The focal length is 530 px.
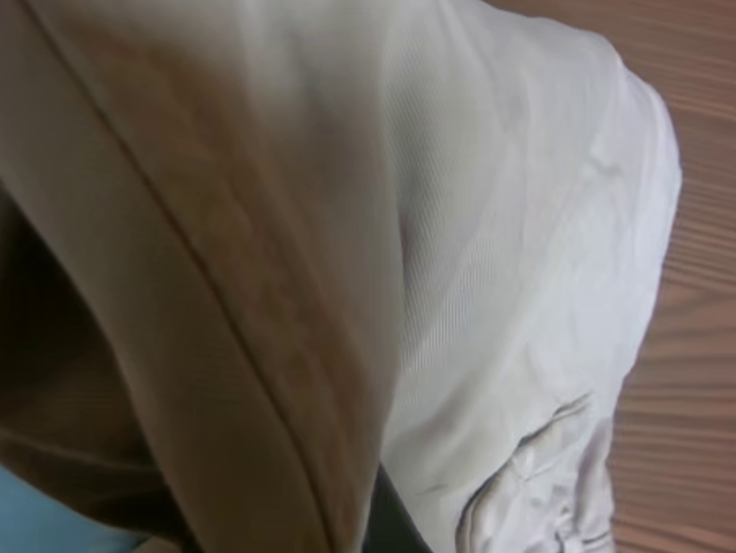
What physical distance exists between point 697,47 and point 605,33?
49 mm

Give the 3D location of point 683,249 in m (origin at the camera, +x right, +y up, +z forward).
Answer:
(0.162, 0.014, 0.286)

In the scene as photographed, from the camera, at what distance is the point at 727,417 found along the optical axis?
0.938ft

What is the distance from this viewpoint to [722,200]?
0.288m

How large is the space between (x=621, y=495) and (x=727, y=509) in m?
0.055

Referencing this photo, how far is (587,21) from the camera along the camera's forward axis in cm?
28.4

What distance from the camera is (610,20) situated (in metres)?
0.285

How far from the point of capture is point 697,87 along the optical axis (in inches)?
11.35

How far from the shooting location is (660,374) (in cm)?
28.4

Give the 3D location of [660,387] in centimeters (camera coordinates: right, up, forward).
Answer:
(14.9, -5.7, 28.3)

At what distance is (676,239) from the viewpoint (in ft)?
0.937

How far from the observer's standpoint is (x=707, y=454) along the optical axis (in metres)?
0.285

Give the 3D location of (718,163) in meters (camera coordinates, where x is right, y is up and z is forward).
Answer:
(0.181, 0.059, 0.288)

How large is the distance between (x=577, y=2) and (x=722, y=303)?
17.3 centimetres

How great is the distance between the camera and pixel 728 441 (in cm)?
28.6
